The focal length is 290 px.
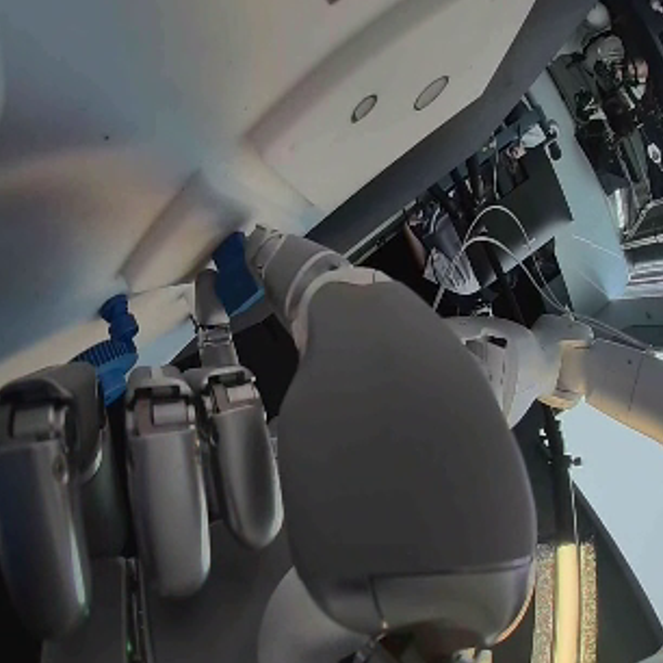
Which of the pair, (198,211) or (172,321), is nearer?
(198,211)

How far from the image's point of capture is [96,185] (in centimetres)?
5.5

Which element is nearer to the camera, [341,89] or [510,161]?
[341,89]

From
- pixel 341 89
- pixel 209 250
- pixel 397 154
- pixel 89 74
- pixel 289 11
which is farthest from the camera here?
pixel 397 154

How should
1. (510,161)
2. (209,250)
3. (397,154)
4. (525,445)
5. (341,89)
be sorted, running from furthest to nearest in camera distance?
1. (525,445)
2. (510,161)
3. (397,154)
4. (209,250)
5. (341,89)

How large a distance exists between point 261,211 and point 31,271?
3.96 inches

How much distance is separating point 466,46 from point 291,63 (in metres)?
0.092

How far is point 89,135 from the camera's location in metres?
0.043

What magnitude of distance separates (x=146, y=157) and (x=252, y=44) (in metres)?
0.037

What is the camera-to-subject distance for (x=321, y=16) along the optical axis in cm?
6.2

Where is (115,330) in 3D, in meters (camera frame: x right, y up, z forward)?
(-0.097, 0.001, 0.109)

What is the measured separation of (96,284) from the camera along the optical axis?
8.9cm

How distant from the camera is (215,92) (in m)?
0.062

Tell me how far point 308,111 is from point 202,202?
0.143 feet

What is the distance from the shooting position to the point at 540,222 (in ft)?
3.760

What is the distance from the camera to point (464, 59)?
115 millimetres

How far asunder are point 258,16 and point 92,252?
7.7 cm

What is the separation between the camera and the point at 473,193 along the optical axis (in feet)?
2.098

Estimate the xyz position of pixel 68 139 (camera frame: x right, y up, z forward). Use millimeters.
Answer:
(-53, 33, 39)

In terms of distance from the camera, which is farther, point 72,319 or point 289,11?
point 72,319

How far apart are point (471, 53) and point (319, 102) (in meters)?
0.095

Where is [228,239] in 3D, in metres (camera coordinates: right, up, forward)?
(-0.049, 0.036, 0.131)

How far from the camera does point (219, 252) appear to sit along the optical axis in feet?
0.437
